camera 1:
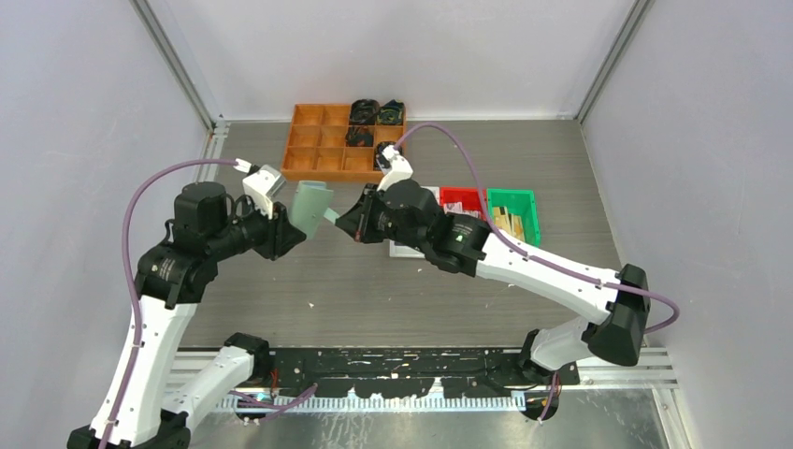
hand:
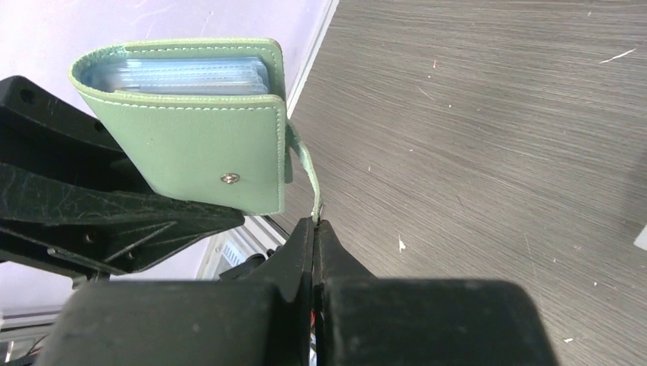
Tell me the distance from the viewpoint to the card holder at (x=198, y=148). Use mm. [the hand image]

around 138 mm

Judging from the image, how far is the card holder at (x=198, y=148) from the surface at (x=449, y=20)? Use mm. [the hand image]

around 425 mm

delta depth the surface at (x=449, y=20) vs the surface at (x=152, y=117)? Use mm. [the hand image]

around 316 mm

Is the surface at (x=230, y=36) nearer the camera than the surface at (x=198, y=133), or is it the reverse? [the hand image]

the surface at (x=198, y=133)

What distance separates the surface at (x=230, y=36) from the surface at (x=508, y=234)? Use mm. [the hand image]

around 539 mm

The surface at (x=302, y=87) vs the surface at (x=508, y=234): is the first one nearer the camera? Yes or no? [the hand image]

no

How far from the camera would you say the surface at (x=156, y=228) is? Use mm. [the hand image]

around 183 mm

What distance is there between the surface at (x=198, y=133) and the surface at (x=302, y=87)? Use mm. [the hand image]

around 532 mm

